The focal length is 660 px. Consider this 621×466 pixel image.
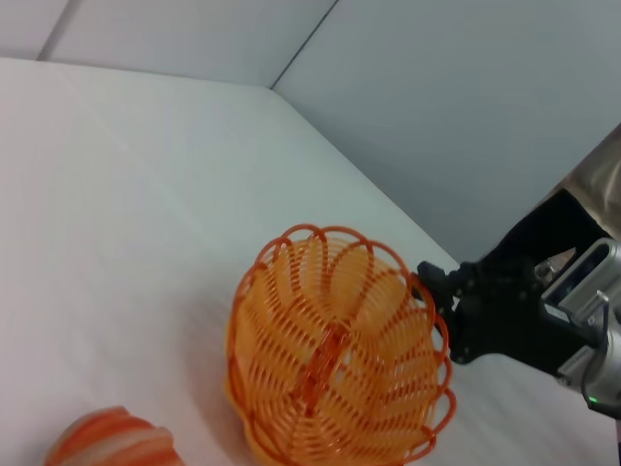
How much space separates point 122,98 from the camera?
55.1 centimetres

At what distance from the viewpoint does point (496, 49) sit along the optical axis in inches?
29.73

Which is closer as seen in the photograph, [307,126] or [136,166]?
[136,166]

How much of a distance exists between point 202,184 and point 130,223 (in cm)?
11.6

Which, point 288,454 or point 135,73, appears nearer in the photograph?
point 288,454

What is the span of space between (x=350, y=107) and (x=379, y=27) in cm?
10.1

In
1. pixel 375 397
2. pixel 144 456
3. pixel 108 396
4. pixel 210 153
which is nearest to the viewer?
pixel 144 456

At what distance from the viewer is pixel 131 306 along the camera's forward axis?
1.192ft

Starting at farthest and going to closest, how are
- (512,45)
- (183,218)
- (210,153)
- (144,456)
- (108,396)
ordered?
(512,45) > (210,153) > (183,218) > (108,396) > (144,456)

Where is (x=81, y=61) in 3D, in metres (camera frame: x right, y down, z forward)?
(-0.185, -0.139, 0.544)

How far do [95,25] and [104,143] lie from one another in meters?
0.11

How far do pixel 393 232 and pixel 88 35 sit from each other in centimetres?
37.5

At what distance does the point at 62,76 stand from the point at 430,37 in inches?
17.18

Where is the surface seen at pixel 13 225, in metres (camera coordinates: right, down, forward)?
(-0.155, -0.004, 0.352)

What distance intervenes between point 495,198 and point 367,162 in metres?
0.16

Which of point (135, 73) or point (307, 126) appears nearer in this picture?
point (135, 73)

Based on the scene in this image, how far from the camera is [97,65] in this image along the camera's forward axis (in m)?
0.56

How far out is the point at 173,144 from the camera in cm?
54.7

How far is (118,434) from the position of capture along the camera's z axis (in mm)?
246

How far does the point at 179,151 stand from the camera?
0.55 m

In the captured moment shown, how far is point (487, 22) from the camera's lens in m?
0.75

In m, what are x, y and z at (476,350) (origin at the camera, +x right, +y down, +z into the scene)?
(0.111, 0.079, 0.449)

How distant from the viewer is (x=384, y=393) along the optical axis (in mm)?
405
